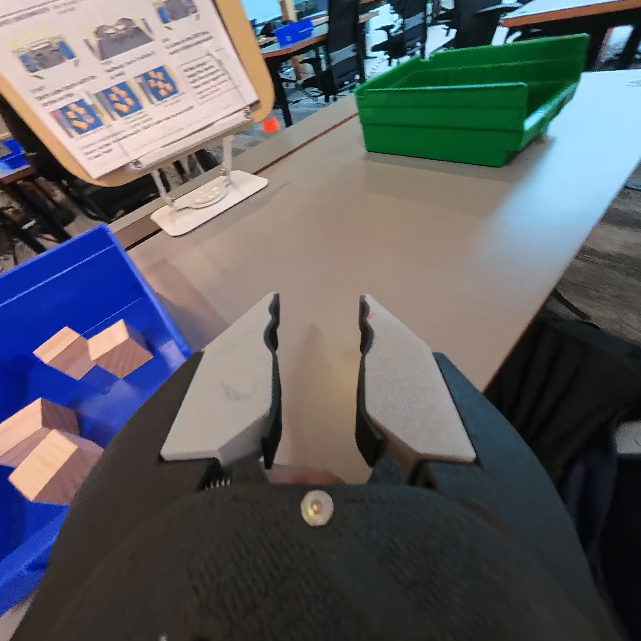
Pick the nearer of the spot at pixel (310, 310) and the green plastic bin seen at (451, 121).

The spot at pixel (310, 310).

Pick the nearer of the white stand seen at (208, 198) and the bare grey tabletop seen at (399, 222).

The bare grey tabletop.

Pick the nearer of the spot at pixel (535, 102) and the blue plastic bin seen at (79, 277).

The blue plastic bin seen at (79, 277).

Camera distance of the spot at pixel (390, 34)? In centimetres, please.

298.5 cm.

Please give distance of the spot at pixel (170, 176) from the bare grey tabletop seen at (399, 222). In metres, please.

3.560 m.

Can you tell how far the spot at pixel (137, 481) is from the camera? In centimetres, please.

5.7 cm.

